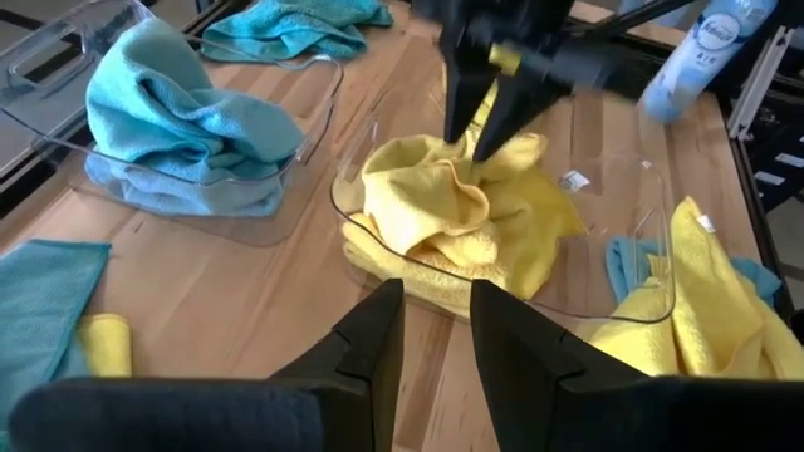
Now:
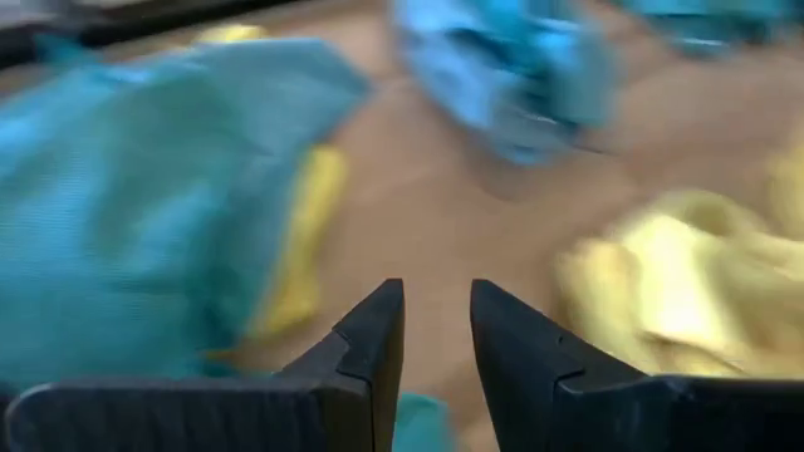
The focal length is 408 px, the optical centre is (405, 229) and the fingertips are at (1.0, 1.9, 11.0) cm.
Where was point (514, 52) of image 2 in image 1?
[191, 146]
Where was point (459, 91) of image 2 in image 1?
[179, 199]
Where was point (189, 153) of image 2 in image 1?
out of view
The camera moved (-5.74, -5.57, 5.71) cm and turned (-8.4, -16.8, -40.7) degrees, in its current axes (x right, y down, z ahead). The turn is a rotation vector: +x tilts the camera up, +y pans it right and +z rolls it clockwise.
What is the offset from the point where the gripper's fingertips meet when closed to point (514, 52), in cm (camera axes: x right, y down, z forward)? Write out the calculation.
Match in image 1: (191, 146)
Lens distortion: small
Corrected for the turn = (191, 146) rotated by (8.4, 16.8, 40.7) degrees = (430, 15)
Parallax in x = 430 - 514 = -84 px
Pixels from centre = 430 - 405 = 25 px
Depth = (focal length · move right - pixels from centre · move ahead) / parallax = (408 · (-5.74) - 25 · 5.71) / (-84) = (-2341.92 - 142.75) / (-84) = -2484.67 / (-84) = 29.6 cm
Right of the camera ≈ 8.0 cm
Down from the camera ≈ -12.9 cm
Offset = (right, down, depth) - fingertips = (8.0, -12.9, 29.6) - (1.0, 1.9, 11.0) = (7.0, -14.8, 18.6) cm
Is that point where the fingertips would close? no
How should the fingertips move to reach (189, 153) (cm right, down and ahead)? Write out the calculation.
Match in image 1: out of view, so can't triangulate
Estimated depth ≈ 21.9 cm
Right of the camera = (x - centre x) · depth / focal length = (189 - 405) · 21.9 / 408 = -11.6 cm
Down from the camera = (y - centre y) · depth / focal length = (153 - 229) · 21.9 / 408 = -4.1 cm
Offset = (right, down, depth) - fingertips = (-11.6, -4.1, 21.9) - (1.0, 1.9, 11.0) = (-12.6, -6.0, 10.9) cm
Is that point where the fingertips would close? no
